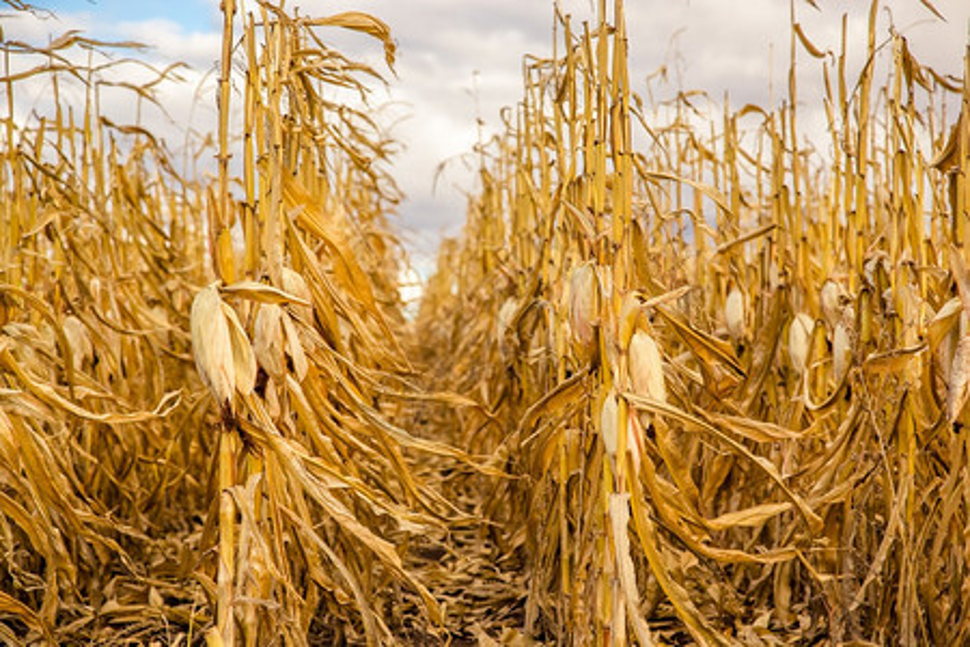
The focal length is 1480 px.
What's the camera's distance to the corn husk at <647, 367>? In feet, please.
12.3
